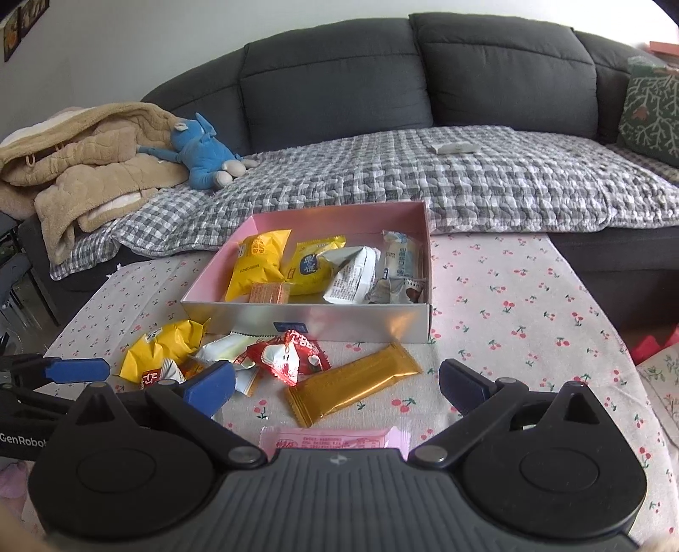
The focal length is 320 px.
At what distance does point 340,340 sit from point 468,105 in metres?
0.80

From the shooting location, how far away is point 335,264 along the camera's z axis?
0.31m

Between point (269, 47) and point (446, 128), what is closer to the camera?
point (446, 128)

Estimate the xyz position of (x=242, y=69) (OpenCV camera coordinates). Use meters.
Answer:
(-0.322, -0.744, 0.850)

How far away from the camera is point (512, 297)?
287mm

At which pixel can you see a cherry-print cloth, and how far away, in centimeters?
[509, 323], 26.2 centimeters

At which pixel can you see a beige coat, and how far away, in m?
(85, 170), 0.658 m

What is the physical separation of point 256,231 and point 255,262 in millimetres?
132

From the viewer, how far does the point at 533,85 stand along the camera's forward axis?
630mm

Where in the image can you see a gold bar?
[352, 389]

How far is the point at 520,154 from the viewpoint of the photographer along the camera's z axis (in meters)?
0.44

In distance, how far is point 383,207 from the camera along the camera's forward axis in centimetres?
40.1

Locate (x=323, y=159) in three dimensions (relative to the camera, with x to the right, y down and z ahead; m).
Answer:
(-0.030, -0.289, 0.669)

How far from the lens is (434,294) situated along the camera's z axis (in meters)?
0.32

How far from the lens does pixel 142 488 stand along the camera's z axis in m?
0.04

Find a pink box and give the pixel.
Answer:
(418, 221)

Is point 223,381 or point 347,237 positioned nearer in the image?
point 223,381

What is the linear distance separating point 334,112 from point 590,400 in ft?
3.00

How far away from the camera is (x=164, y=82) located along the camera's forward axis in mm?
1003

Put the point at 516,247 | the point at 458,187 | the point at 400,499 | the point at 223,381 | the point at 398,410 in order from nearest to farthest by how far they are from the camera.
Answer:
1. the point at 400,499
2. the point at 223,381
3. the point at 398,410
4. the point at 516,247
5. the point at 458,187

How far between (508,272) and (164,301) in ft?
1.50

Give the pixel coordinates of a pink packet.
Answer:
(331,442)
